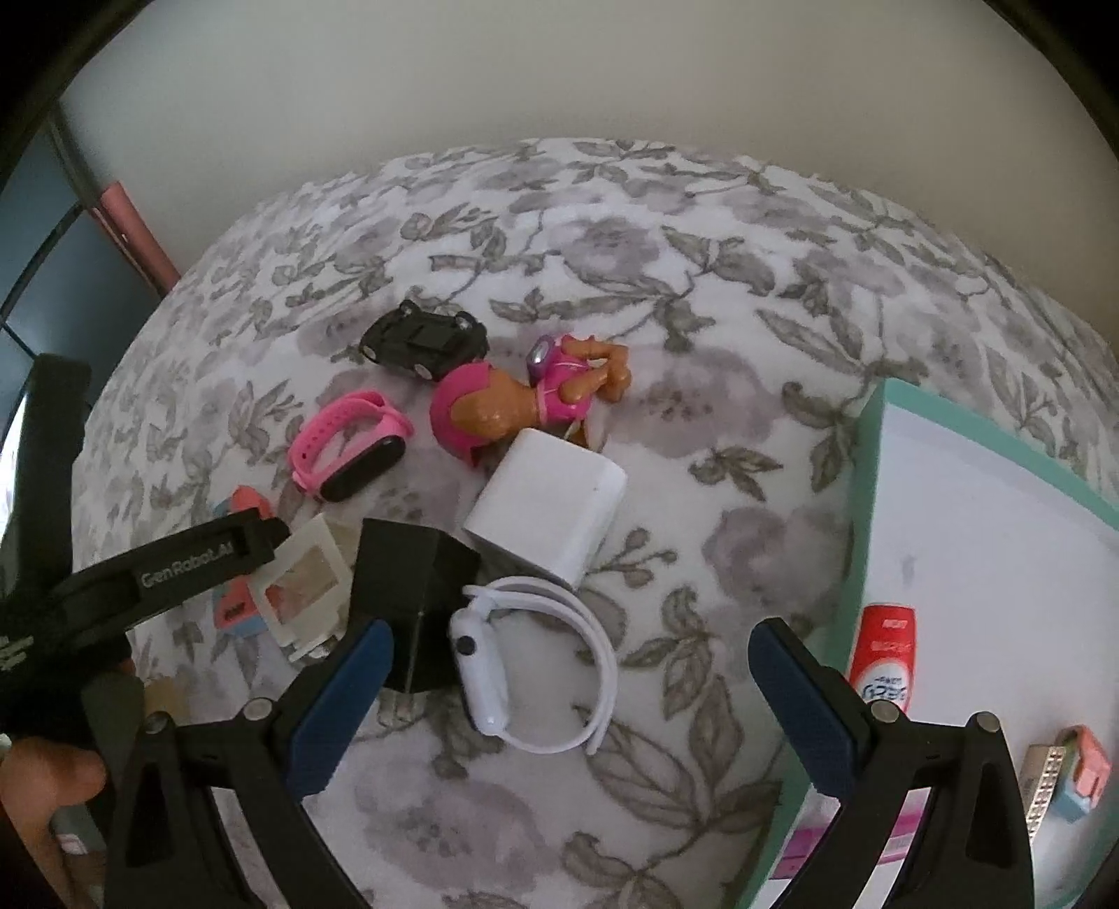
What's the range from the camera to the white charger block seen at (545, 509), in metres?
0.137 m or so.
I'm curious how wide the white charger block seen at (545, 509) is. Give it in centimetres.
About 4.2 cm across.
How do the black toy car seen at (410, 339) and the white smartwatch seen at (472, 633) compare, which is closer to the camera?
The white smartwatch is nearer.
